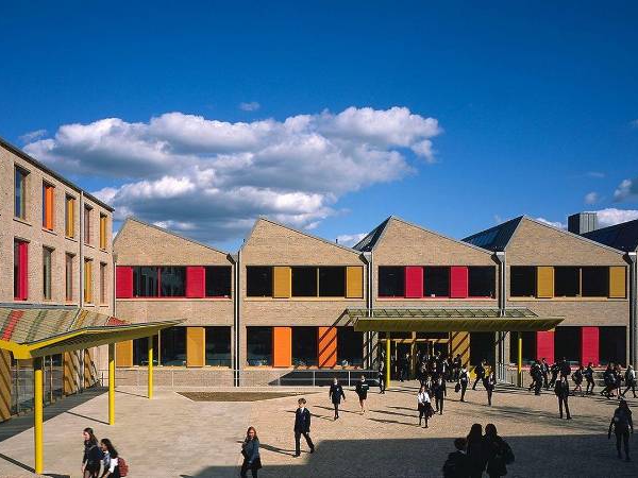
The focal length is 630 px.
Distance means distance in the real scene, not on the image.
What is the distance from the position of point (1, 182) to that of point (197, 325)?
45.5 feet

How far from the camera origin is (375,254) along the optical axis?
3413 centimetres

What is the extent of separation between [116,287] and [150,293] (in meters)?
1.94

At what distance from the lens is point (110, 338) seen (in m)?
19.5

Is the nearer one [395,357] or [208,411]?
[208,411]

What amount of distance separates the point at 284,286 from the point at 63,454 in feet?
57.7

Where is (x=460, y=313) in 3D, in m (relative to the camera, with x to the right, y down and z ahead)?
(7.33, 3.87, 32.44)

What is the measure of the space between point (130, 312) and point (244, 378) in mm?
7333

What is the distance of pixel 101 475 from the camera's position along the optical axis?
14413mm

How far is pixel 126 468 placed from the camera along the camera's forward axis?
13.4 metres

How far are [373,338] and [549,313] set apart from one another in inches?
382

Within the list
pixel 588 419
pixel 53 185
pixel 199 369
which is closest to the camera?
pixel 588 419

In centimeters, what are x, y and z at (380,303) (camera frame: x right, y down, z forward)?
(331, 349, 3403)

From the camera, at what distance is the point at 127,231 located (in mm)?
34749

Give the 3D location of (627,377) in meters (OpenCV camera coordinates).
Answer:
(14.44, 6.49, 29.38)

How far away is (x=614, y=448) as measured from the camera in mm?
18406

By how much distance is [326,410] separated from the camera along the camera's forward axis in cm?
2467

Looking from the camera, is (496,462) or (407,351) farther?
(407,351)

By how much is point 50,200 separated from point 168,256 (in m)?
7.80

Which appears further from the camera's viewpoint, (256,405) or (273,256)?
(273,256)

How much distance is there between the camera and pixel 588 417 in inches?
915

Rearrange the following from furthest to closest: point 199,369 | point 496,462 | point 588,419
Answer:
point 199,369 → point 588,419 → point 496,462

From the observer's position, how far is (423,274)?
3441 centimetres
